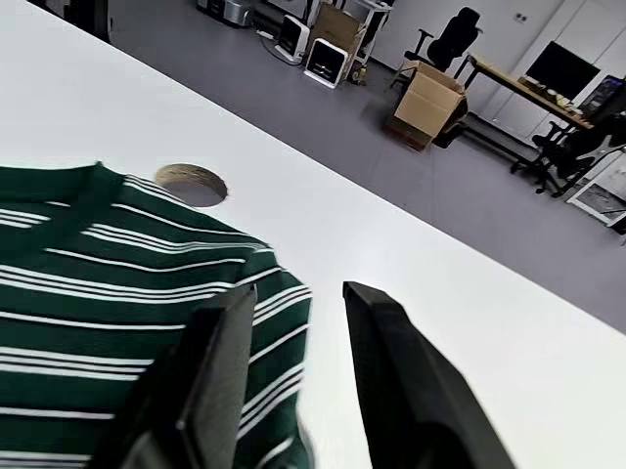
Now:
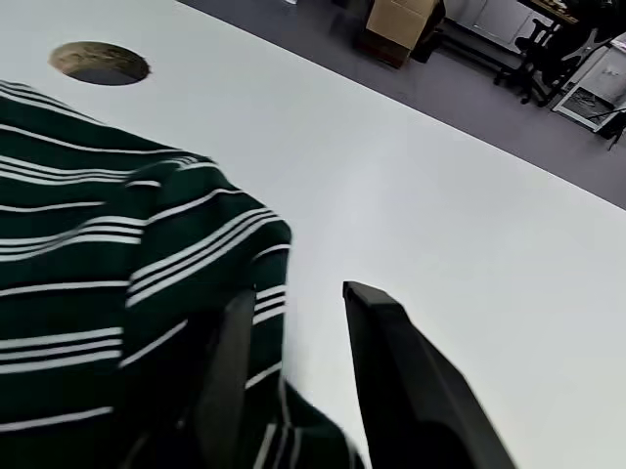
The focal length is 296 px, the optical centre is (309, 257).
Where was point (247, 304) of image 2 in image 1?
on the gripper
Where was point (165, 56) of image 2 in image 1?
[246, 177]
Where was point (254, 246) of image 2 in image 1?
moved
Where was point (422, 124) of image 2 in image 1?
[450, 246]
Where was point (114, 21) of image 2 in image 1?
[208, 141]
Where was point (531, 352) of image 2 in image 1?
out of view
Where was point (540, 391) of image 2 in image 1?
out of view
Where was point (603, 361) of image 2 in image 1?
out of view
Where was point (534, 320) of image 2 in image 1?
out of view
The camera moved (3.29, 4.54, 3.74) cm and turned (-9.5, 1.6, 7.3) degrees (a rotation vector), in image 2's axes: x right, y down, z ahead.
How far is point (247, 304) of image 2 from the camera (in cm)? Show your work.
Same point in image 1: it moves with the camera, so can't triangulate
Depth ≈ 9.1 cm
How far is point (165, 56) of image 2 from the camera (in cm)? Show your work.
Same point in image 1: (246, 177)
Lens distortion: small
With the camera's turn undone = (246, 177) rotated by (9.5, -1.6, -7.3) degrees = (220, 131)
Parallax in y = 131 - 56 = 75 px
Pixels from centre = 131 - 257 = -126 px
Depth = (focal length × move down - pixels from centre × move ahead) / parallax = (296 × 4.54 - (-126) × 3.74) / 75 = (1343.84 - (-471.24)) / 75 = 1815.08 / 75 = 24.2 cm
